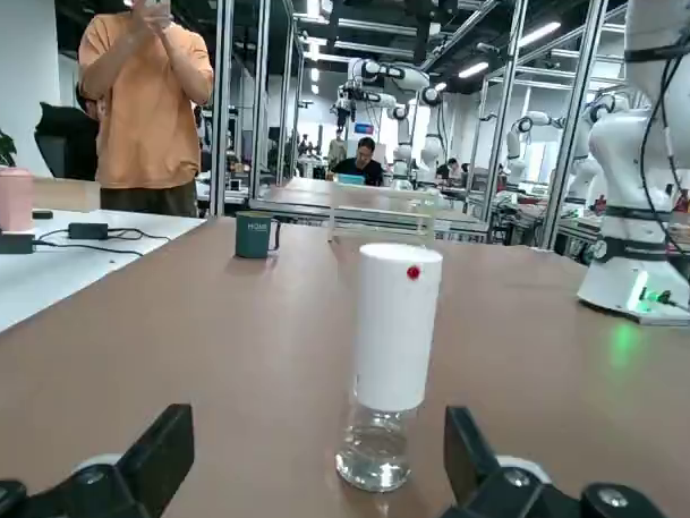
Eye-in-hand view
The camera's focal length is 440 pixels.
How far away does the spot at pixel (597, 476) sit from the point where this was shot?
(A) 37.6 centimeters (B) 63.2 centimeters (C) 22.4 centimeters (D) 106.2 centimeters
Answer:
(A) 37.6 centimeters
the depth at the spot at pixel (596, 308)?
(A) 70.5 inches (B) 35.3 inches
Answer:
(B) 35.3 inches
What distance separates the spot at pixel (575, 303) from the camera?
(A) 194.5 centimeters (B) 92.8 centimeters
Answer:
(B) 92.8 centimeters
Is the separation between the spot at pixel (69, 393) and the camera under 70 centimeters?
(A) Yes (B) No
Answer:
(A) Yes
